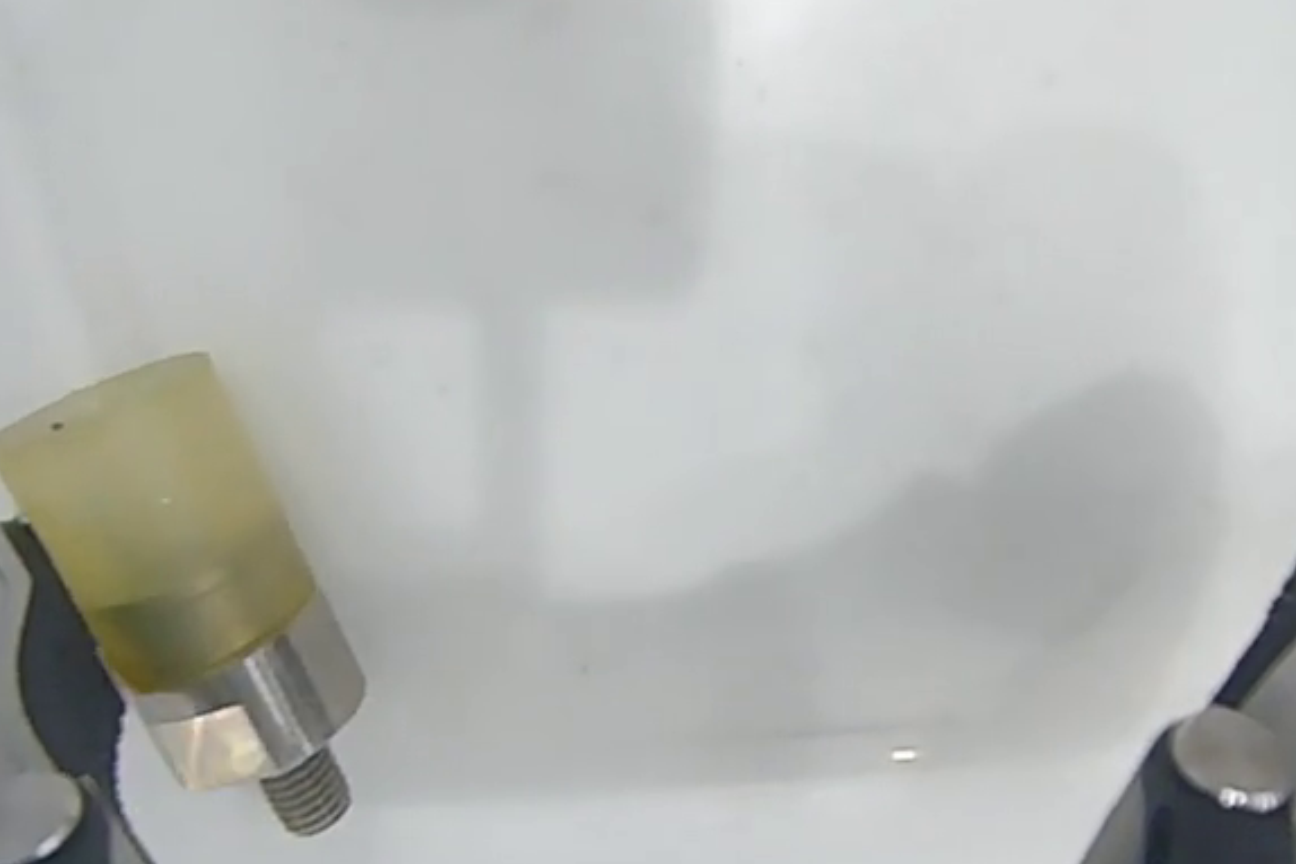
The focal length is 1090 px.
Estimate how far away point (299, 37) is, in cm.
11.6
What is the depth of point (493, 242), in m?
0.12
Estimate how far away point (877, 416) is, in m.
0.13
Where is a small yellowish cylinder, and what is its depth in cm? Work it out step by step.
Position in the image: (141, 477)
Endpoints: (62, 575), (265, 473)
Apparent size = √((265 − 62)² + (575 − 473)²) = 227 px
Physical size ≈ 2.4 cm
Distance from the camera = focal length × physical size ÷ apparent size = 1090 × 2.4 ÷ 227 = 11.5 cm
